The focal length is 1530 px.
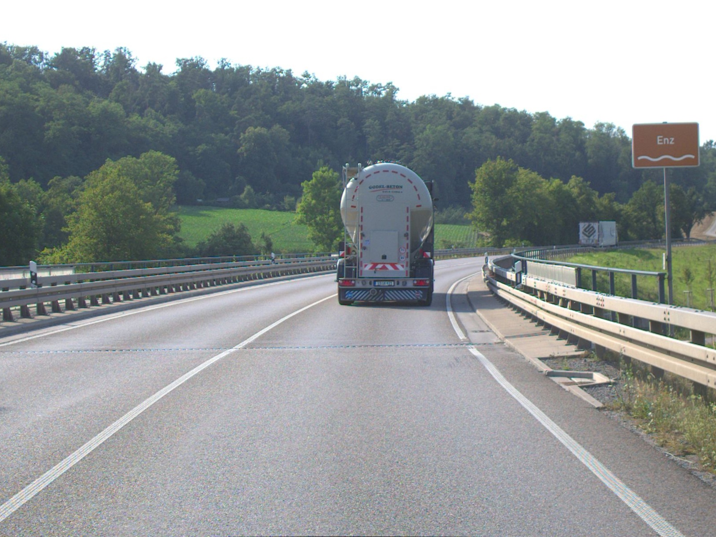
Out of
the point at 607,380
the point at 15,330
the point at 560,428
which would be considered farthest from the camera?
the point at 15,330

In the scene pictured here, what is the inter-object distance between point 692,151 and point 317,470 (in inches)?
469

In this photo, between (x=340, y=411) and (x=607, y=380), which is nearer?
(x=340, y=411)

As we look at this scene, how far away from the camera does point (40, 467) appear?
1028 centimetres

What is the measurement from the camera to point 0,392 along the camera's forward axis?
1532 cm

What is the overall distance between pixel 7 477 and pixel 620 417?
5.97 metres

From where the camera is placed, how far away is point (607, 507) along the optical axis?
899cm

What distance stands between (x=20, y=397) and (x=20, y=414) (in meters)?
1.45

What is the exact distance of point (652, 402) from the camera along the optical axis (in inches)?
549

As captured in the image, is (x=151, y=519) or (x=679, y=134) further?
(x=679, y=134)

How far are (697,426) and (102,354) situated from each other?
10.3 m

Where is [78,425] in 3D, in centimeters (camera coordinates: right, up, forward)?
(-232, -130, 1268)

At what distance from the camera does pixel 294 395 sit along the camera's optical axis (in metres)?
15.4

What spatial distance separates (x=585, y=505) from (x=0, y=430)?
531 cm

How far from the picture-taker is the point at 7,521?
836cm

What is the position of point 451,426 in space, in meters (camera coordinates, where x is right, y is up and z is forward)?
(0.78, -1.31, 12.84)

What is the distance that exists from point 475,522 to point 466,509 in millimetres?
399

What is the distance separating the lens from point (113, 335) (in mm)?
25177

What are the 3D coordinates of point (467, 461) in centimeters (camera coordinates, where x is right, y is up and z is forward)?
(78, -135, 1084)

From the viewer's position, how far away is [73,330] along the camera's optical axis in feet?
85.7

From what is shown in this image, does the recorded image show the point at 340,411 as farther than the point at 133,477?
Yes

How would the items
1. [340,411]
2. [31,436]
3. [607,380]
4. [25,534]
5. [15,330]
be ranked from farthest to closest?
[15,330] > [607,380] > [340,411] > [31,436] > [25,534]

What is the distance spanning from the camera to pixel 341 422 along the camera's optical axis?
13.0 m
